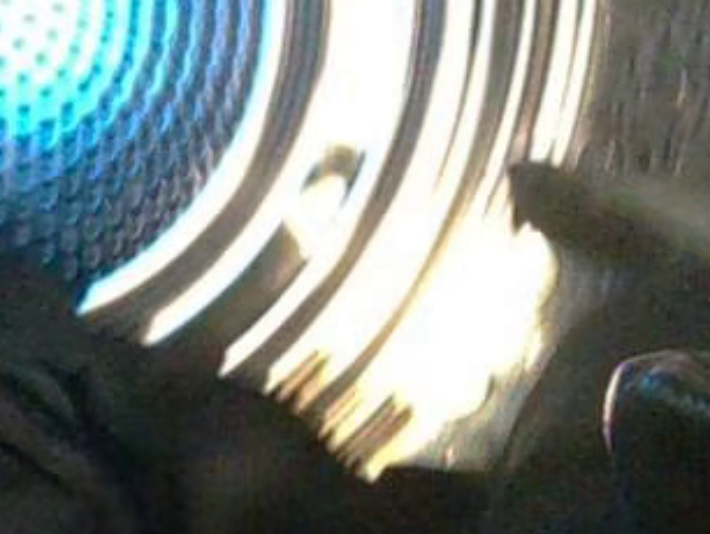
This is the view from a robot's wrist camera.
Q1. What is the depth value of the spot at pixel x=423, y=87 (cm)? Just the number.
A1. 52.0

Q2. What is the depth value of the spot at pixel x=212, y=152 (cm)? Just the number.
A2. 52.4

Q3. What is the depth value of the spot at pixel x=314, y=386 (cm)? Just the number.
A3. 51.1

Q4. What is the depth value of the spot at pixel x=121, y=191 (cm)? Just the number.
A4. 50.7

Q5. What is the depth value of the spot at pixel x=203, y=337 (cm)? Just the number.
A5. 51.1

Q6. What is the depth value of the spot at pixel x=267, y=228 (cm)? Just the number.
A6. 53.5

